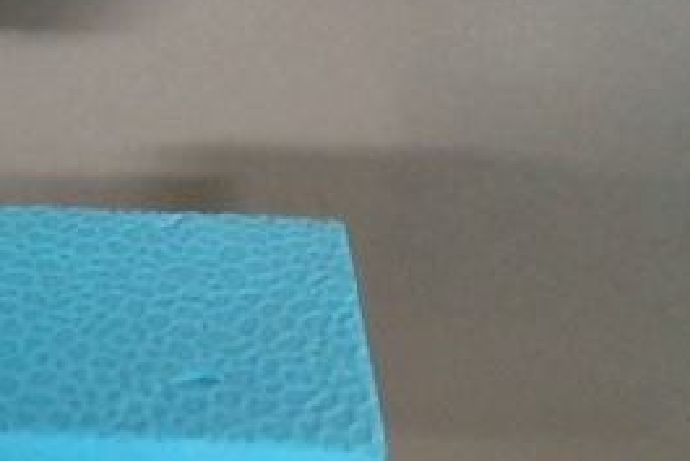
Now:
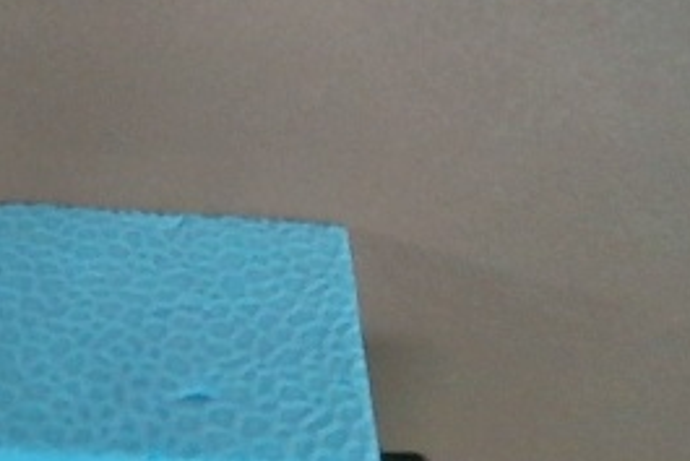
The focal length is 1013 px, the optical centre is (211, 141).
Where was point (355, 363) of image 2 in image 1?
moved
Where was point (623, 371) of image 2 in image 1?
out of view
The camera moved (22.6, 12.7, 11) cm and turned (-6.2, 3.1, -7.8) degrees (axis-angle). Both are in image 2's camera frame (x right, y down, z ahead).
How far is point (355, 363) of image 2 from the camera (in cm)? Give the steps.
Match in image 1: it moved, so can't triangulate
Estimated depth ~ 13.3 cm
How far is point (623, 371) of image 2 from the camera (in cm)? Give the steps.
Match in image 1: out of view, so can't triangulate
Estimated depth ~ 17.3 cm
